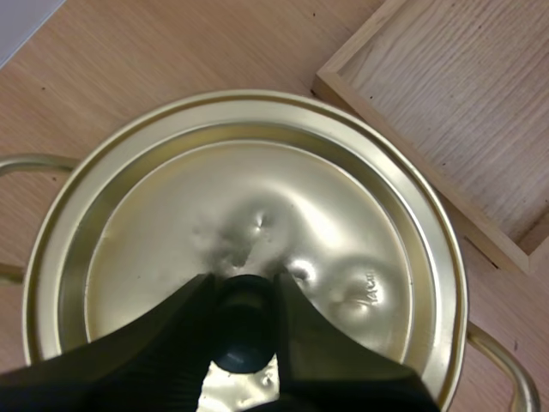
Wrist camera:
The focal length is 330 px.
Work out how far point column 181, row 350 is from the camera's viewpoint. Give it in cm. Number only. 9.2
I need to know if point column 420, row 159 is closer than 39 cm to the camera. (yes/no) Yes
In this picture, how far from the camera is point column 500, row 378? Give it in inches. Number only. 8.0
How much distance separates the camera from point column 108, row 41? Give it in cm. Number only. 20.2
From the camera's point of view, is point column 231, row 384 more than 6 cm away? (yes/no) Yes
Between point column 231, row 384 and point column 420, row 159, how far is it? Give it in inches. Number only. 5.8
